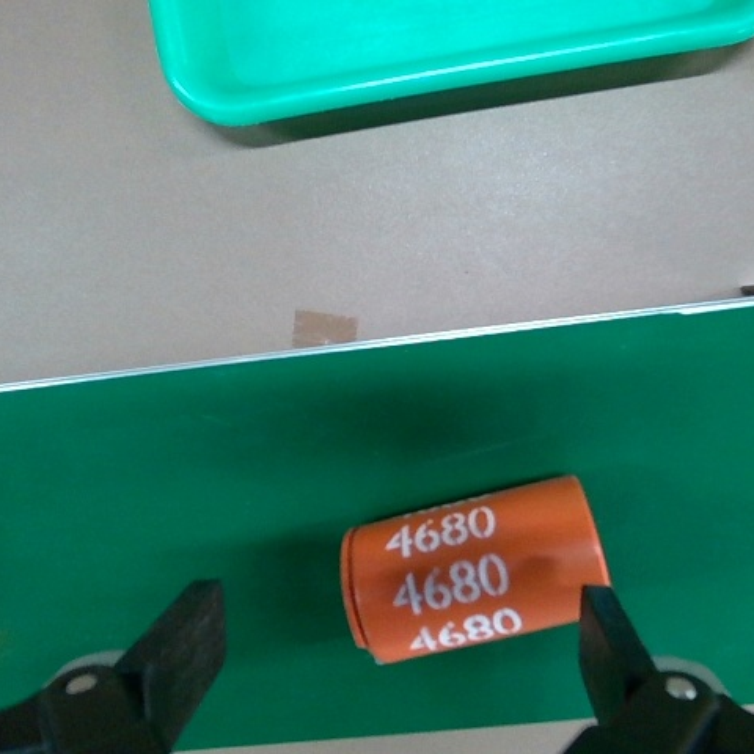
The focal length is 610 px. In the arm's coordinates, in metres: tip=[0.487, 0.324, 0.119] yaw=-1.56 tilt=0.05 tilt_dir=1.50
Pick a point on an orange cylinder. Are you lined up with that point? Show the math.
Orange cylinder: at (494, 566)
Where the gripper would land: (415, 562)
Offset right in the picture ≈ 0.024 m
Offset up in the picture ≈ 0.000 m
Picture right, in the arm's axes = (cos(yaw), sin(yaw)) = (cos(-1.56), sin(-1.56)) = (0.011, -1.000)
Picture up, in the arm's axes = (-sin(yaw), cos(yaw)) = (1.000, 0.011)
Move = offset right × picture right + offset up × picture up = 0.024 × (0.011, -1.000) + 0.000 × (1.000, 0.011) = (0.000, -0.024) m
Target = tip + move = (0.487, 0.324) + (0.000, -0.024) = (0.487, 0.300) m
Distance to move = √(0.000² + (-0.024)²) = 0.024 m
Lined up (within 0.02 m)? 0.024 ≥ 0.02, so no
